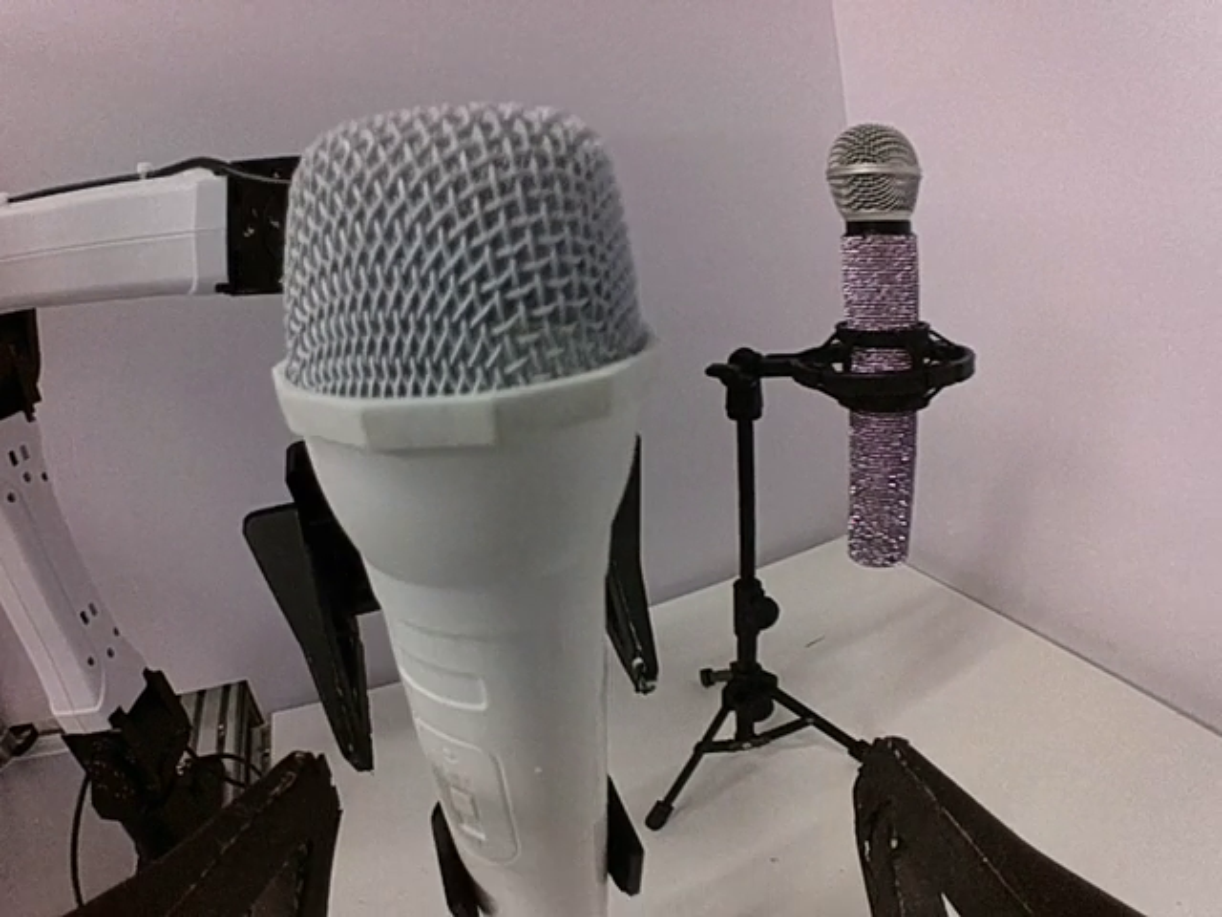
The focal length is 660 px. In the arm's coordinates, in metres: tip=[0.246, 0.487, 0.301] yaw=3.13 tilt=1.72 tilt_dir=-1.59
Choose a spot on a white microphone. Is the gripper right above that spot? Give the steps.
White microphone: pixel (464, 373)
Going straight down, the gripper lands at: (593, 794)
Error right in the image ≈ -0.008 m
Error up in the image ≈ -0.002 m
Image right, in the arm's axes = (cos(yaw), sin(yaw)) = (cos(3.13), sin(3.13)) = (-1.000, 0.012)
Image up, in the arm's axes = (-sin(yaw), cos(yaw)) = (-0.012, -1.000)
Move = error right × image right + error up × image up = -0.008 × (-1.000, 0.012) + (-0.002) × (-0.012, -1.000) = (0.008, 0.002) m
Goal = tip + move = (0.246, 0.487) + (0.008, 0.002) = (0.254, 0.489) m
Distance to move = √(0.008² + 0.002²) = 0.008 m
Lined up (within 0.02 m)? 0.008 < 0.02, so yes
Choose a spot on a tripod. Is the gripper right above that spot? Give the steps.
Tripod: pixel (753, 692)
Going straight down, the gripper lands at: (593, 794)
Error right in the image ≈ 0.092 m
Error up in the image ≈ 0.293 m
Image right, in the arm's axes = (cos(yaw), sin(yaw)) = (cos(3.13), sin(3.13)) = (-1.000, 0.012)
Image up, in the arm's axes = (-sin(yaw), cos(yaw)) = (-0.012, -1.000)
Move = error right × image right + error up × image up = 0.092 × (-1.000, 0.012) + 0.293 × (-0.012, -1.000) = (-0.096, -0.292) m
Goal = tip + move = (0.246, 0.487) + (-0.096, -0.292) = (0.150, 0.195) m
Distance to move = √((-0.096)² + (-0.292)²) = 0.307 m
Lined up (within 0.02 m)? 0.307 ≥ 0.02, so no
